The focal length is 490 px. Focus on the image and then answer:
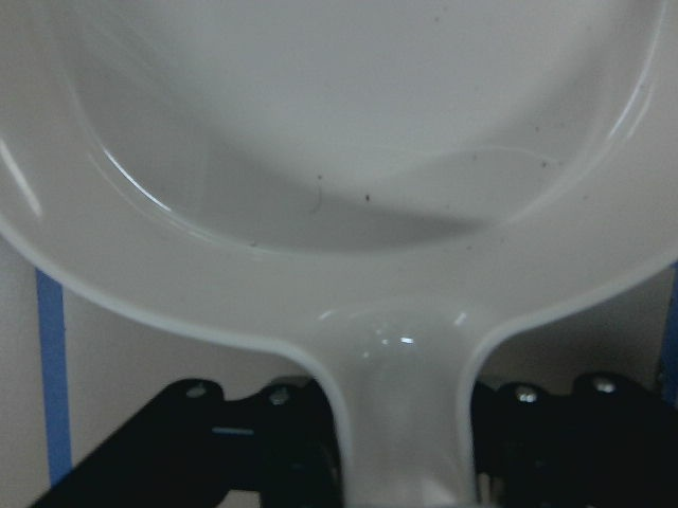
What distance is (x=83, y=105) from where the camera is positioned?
163 millimetres

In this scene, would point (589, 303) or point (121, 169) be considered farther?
point (121, 169)

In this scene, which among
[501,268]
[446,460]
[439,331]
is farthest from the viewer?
[501,268]

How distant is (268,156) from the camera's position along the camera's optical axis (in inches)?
6.53

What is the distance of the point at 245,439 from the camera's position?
0.101 m

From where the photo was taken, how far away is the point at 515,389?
0.108m

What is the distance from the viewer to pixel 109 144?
0.166 m

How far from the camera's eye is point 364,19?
0.155 metres

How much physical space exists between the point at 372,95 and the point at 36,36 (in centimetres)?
10.9

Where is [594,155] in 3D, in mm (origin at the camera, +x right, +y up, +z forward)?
(83, 32, 161)

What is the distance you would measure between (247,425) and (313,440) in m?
0.014

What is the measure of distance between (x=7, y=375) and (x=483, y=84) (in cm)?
20.3

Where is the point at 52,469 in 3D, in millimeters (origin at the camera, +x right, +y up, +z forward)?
(-113, -84, 189)

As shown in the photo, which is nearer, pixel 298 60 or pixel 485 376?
pixel 485 376

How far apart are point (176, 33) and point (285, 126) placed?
4.5 centimetres

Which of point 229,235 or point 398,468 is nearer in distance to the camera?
point 398,468

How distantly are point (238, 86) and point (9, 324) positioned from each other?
4.93 inches

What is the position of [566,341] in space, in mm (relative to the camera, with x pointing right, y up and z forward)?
(82, -33, 180)

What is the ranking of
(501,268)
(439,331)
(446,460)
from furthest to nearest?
(501,268) > (439,331) > (446,460)

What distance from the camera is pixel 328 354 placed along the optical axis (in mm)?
121

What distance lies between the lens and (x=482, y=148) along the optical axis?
163 mm

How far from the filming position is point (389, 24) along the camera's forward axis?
15.5 cm

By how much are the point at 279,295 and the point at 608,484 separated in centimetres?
9.4
